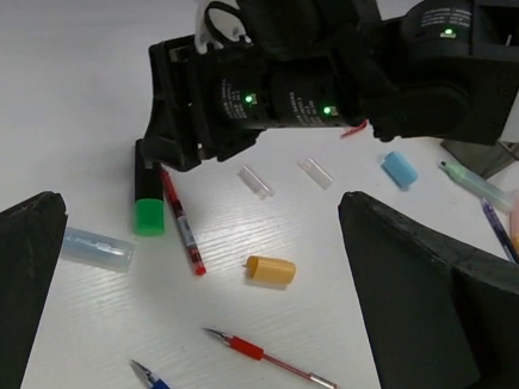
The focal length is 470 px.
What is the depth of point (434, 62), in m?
0.24
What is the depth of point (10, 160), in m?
0.43
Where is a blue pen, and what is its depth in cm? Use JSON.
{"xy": [156, 384], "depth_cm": 35.9}
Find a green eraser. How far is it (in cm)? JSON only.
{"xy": [148, 209], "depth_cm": 42.9}
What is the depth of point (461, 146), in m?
0.60
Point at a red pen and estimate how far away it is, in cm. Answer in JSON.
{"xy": [243, 346], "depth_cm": 39.4}
